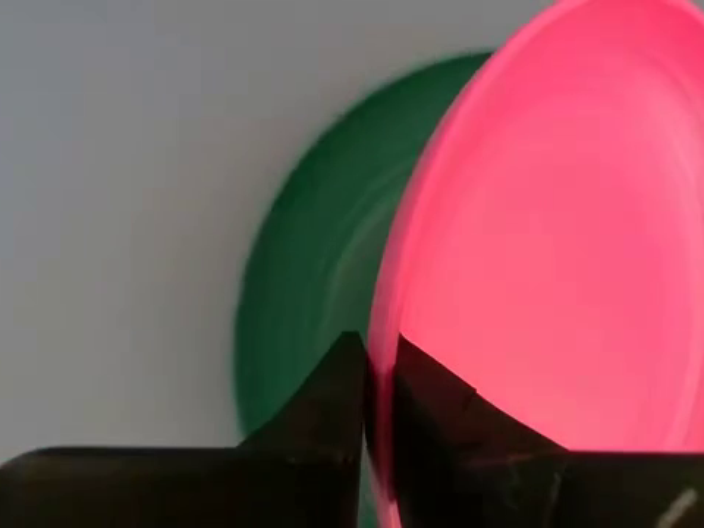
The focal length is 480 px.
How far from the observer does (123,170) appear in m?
0.202

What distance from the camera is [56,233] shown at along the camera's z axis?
7.71 inches

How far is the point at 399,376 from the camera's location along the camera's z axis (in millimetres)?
83

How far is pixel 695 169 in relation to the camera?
0.590 feet

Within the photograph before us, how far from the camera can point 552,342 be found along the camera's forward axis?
15.6 centimetres

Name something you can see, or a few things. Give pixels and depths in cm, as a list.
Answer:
- green plate [305, 264]: 21.4 cm

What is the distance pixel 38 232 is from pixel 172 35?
0.343 ft

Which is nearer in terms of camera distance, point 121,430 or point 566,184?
point 566,184

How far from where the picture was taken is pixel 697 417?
19.3 centimetres

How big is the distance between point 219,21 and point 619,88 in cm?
16.5

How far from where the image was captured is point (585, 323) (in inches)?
6.43

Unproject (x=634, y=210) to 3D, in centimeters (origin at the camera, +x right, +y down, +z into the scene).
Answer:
(9.8, -1.9, 17.0)

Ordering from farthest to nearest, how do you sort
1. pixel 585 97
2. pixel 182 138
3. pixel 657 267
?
pixel 182 138, pixel 657 267, pixel 585 97

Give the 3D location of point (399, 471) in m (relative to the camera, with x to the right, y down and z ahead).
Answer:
(0.008, 0.036, 0.082)

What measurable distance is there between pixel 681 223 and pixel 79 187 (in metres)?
0.241

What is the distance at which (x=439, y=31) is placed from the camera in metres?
0.232

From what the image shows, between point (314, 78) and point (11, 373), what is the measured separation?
0.610ft

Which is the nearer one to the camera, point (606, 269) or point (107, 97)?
point (606, 269)
